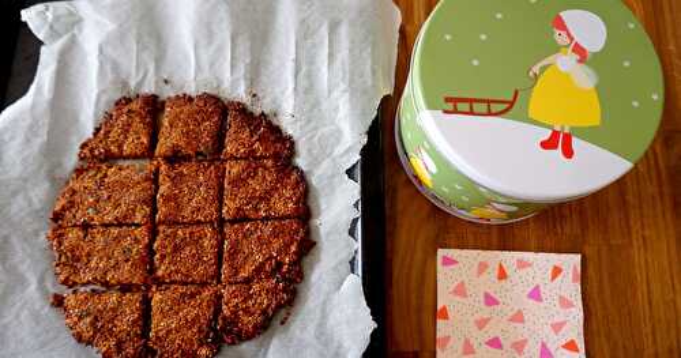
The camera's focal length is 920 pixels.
real length of the square cut cracker seen at (101, 255)?
[A] 12 cm
[B] 7 cm
Answer: B
Checking: how far is the square cut cracker seen at (101, 255) from my camera right now?
[A] 45 cm
[B] 105 cm
[C] 69 cm
Answer: C
